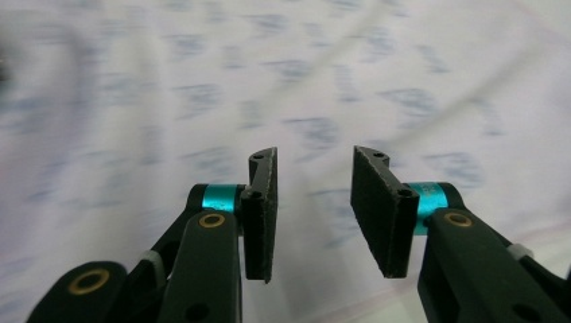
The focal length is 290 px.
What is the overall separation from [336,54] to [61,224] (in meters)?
0.187

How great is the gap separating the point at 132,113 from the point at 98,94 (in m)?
0.033

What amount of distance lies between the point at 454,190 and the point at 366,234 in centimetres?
2.8

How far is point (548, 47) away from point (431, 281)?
0.202 metres

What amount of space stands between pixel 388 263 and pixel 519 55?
184 millimetres

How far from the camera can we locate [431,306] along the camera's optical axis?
0.067 metres

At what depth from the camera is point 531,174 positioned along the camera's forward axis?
0.145 meters

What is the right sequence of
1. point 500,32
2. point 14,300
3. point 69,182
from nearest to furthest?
point 14,300
point 69,182
point 500,32

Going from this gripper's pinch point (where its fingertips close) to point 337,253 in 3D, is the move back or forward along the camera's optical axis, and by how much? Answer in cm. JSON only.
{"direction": "forward", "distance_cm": 2.0}

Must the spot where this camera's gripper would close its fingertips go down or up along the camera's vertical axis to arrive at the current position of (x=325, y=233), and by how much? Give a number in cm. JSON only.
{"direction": "down", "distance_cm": 2.7}

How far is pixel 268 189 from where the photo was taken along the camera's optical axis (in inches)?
3.19

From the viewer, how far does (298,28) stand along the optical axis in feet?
0.686

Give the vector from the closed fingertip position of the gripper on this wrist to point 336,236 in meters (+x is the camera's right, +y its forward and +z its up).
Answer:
(0.015, 0.024, -0.028)

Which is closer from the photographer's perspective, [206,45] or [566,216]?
[566,216]

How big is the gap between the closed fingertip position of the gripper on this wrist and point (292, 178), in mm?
41

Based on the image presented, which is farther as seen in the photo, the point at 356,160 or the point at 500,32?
the point at 500,32

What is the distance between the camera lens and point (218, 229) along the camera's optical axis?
2.63 inches

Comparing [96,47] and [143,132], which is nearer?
[143,132]

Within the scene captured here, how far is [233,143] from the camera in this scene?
16.6 cm

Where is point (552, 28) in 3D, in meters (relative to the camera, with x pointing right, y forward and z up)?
(0.175, 0.191, 0.087)

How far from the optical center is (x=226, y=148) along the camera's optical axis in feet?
0.540

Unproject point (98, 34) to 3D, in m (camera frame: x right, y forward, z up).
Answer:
(-0.143, 0.223, 0.098)

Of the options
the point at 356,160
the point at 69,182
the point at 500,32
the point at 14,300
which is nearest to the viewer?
the point at 356,160

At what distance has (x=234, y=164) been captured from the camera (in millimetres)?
159

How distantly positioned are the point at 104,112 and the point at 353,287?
17.7 centimetres

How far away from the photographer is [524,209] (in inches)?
5.37

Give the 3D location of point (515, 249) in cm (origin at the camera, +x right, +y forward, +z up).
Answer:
(4.9, 6.2, -1.9)
